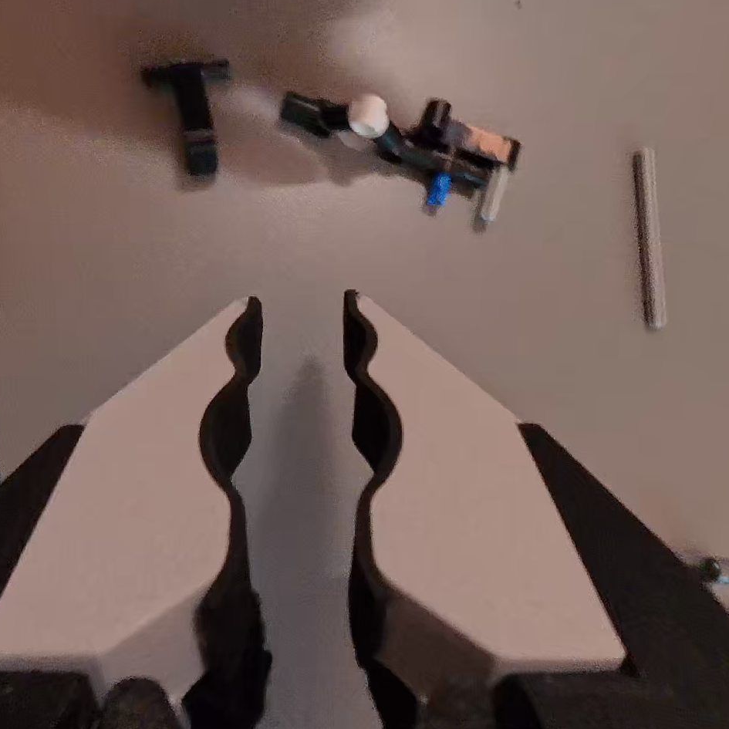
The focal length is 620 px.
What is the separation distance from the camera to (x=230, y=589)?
0.230 ft

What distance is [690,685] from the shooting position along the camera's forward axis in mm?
65

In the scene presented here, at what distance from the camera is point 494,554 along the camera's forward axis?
2.99 inches

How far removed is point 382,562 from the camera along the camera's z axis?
0.241 feet

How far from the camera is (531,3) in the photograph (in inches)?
7.98

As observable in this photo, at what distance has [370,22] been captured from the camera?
0.19 meters

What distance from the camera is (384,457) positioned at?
0.10m
